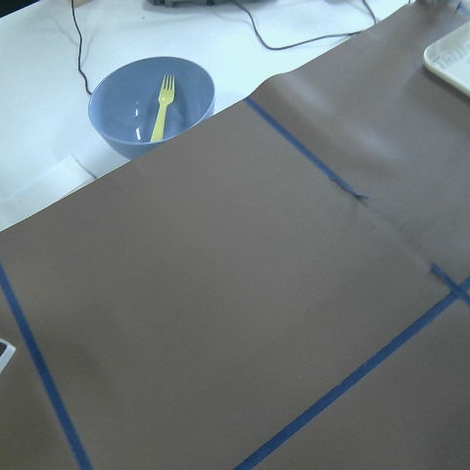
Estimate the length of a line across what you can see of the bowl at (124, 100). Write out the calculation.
Real size ~ 19.4 cm
Edges: (96, 130), (204, 70)
Size in the image = sqrt((204 - 96)**2 + (130 - 70)**2) = 124 px
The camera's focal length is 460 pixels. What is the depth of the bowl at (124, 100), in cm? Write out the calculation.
Distance from the camera = focal length * real size / size in the image = 460 * 19.4 / 124 = 72.0 cm
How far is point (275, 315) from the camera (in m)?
0.488
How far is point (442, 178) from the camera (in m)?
0.572
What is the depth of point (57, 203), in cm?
58.9
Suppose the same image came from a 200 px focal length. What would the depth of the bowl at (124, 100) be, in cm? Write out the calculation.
Distance from the camera = focal length * real size / size in the image = 200 * 19.4 / 124 = 31.3 cm
